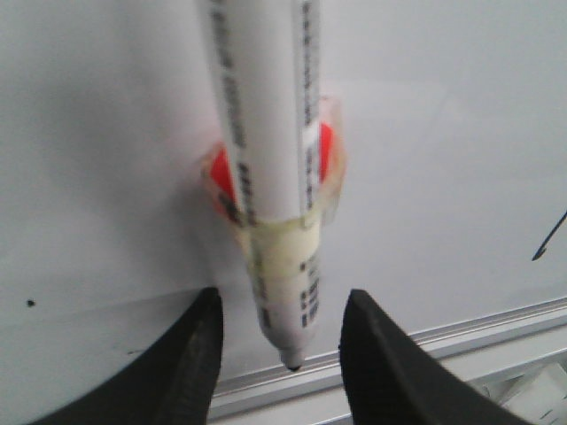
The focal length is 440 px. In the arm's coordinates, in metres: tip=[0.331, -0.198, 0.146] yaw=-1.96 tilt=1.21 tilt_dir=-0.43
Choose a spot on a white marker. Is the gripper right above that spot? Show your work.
White marker: at (262, 42)
Going straight down, the gripper lands at: (282, 319)
Gap right in the picture ≈ -0.015 m
Gap up in the picture ≈ -0.015 m (as if seen from straight overhead; perspective puts the point's pixel above the landing spot)
Picture right, in the arm's axes = (cos(yaw), sin(yaw)) = (cos(-1.96), sin(-1.96)) = (-0.379, -0.925)
Picture up, in the arm's axes = (-sin(yaw), cos(yaw)) = (0.925, -0.379)
Move = gap right × picture right + gap up × picture up = -0.015 × (-0.379, -0.925) + (-0.015) × (0.925, -0.379) = (-0.008, 0.020) m
New position = tip + move = (0.331, -0.198) + (-0.008, 0.020) = (0.323, -0.178) m
Distance to move = √((-0.008)² + 0.020²) = 0.022 m
Lined up (within 0.02 m)? 0.022 ≥ 0.02, so no
